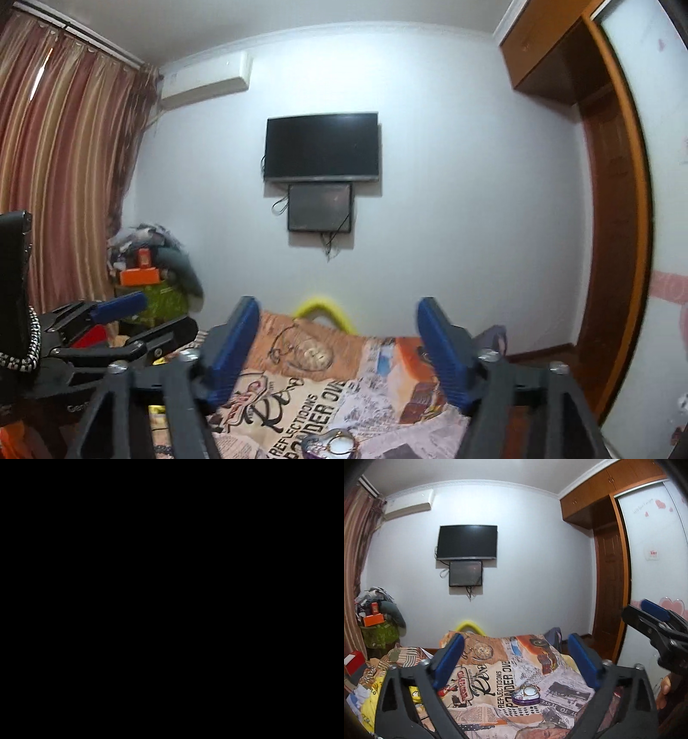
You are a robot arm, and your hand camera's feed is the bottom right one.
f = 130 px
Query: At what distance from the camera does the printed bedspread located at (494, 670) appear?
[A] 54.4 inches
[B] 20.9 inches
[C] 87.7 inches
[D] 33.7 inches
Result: [B]
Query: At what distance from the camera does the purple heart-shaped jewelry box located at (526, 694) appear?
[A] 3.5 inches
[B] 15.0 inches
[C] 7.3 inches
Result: [B]
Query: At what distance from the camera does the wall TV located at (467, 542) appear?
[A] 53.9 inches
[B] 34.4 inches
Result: [A]
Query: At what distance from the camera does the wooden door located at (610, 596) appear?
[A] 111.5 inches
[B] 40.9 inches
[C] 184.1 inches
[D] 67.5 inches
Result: [D]
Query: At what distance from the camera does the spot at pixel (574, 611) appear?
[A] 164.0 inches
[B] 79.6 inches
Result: [B]
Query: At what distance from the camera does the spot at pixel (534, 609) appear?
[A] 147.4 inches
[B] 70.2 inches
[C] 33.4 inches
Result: [B]
